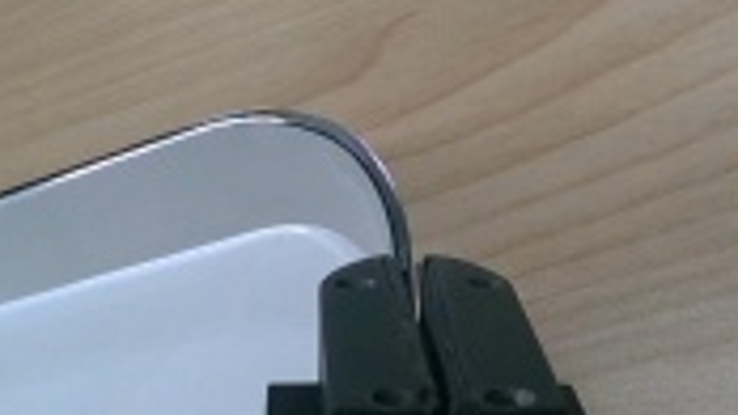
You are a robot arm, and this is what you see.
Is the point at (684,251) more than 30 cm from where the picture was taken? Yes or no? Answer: no
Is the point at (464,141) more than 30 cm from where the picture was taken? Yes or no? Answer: no
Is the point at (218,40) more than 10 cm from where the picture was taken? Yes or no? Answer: yes
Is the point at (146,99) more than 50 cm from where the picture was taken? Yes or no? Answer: no
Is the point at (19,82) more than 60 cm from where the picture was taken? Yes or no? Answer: no
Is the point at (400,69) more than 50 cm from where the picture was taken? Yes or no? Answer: no
